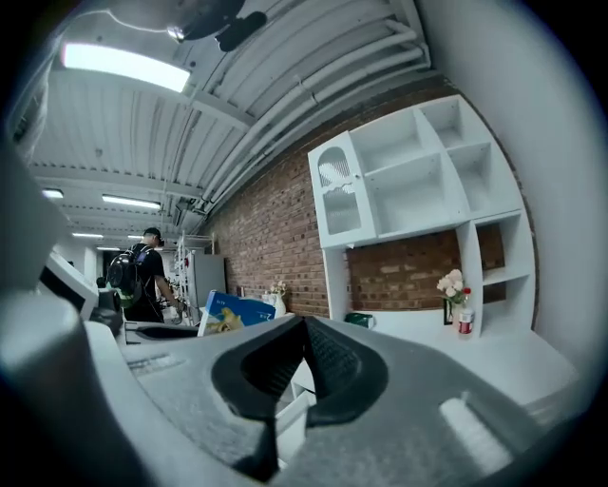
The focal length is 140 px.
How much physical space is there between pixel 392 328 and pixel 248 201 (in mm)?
2148

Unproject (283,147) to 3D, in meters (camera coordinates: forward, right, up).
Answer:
(1.535, -0.284, 1.151)

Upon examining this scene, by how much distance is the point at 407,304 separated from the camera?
2.474 ft

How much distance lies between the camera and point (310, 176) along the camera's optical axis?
128.4 centimetres

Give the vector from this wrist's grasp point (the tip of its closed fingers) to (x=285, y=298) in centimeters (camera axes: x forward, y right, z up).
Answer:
(129.4, -21.4, -50.8)

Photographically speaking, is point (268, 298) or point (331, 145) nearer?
point (331, 145)

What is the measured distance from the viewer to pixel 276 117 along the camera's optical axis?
1.366 m

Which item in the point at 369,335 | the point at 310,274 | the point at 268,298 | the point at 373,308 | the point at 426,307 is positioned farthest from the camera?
the point at 268,298

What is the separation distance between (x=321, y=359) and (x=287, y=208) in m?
1.449

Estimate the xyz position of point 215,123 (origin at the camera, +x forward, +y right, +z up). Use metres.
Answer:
(1.248, -1.107, 1.446)

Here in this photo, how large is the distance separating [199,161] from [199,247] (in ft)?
5.720

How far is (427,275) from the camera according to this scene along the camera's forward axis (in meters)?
0.698

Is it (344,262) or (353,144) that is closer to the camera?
(353,144)

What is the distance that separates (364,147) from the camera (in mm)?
824

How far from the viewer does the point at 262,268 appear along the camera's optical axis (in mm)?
1649

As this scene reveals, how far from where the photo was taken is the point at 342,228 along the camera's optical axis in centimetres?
72.8

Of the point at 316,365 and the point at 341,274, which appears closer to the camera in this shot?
the point at 316,365

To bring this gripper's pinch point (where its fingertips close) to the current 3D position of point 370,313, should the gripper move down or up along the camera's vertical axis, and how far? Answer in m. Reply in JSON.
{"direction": "down", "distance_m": 0.396}

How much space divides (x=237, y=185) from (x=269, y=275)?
1.620 m

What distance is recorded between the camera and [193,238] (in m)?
2.290

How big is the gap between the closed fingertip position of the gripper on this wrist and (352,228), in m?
0.644

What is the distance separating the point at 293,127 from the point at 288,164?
391 mm

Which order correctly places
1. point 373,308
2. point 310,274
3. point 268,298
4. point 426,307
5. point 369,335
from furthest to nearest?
point 268,298 → point 310,274 → point 373,308 → point 426,307 → point 369,335

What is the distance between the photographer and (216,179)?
5.867ft

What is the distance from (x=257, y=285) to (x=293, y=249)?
74.3cm

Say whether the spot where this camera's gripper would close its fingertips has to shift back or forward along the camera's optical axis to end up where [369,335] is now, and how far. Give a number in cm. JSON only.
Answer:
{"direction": "back", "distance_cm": 3.3}

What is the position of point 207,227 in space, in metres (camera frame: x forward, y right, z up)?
(3.184, -2.509, 0.388)
